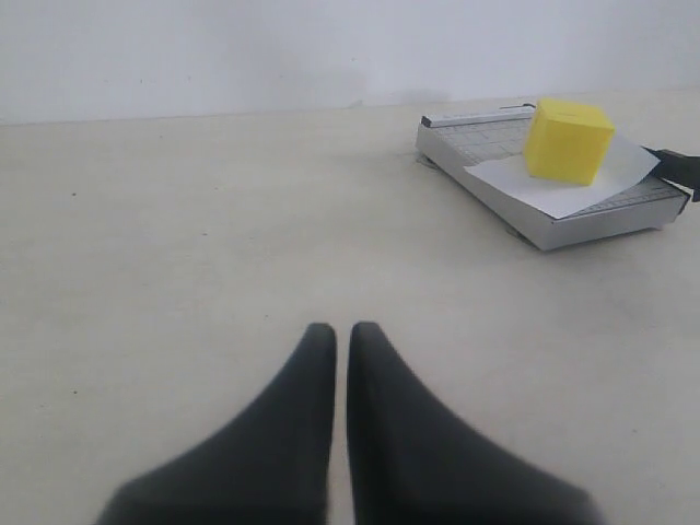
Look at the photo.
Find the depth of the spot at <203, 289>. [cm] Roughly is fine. Approx. 40 centimetres.
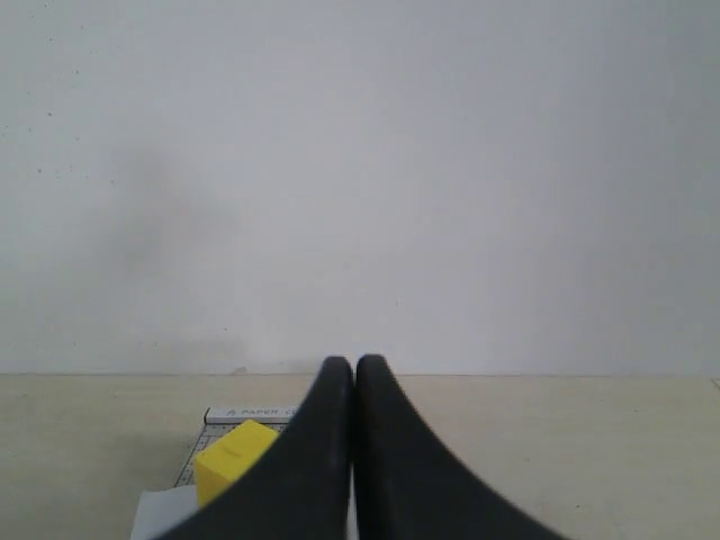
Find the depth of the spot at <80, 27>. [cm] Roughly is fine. Approx. 63 centimetres.
